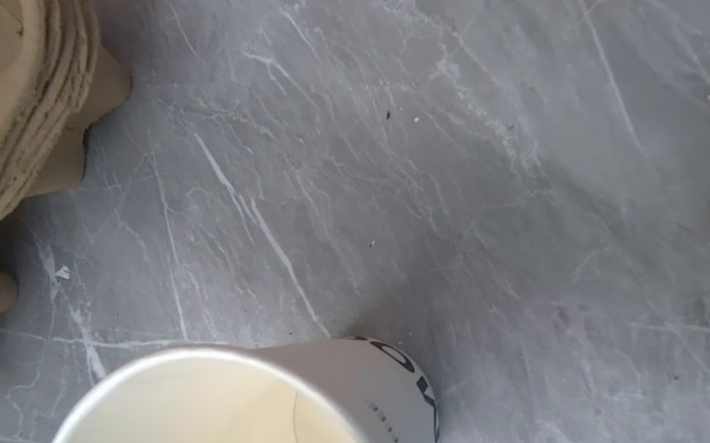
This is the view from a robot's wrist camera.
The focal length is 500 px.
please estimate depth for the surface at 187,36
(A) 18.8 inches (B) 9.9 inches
(B) 9.9 inches
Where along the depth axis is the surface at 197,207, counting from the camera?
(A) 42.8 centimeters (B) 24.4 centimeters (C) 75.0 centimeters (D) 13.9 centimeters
(B) 24.4 centimeters
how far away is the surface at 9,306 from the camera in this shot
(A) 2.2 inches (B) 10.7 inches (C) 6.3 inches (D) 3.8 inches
(B) 10.7 inches
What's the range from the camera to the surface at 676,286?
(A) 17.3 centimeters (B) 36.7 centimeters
(A) 17.3 centimeters
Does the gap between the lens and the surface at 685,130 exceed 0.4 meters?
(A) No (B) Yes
(A) No
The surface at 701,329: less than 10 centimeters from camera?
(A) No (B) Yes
(A) No
